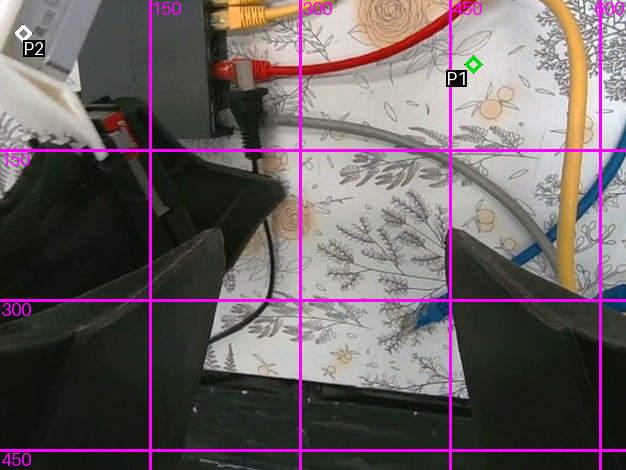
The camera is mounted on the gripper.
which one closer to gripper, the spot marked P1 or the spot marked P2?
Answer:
Looks like the spot marked P2.
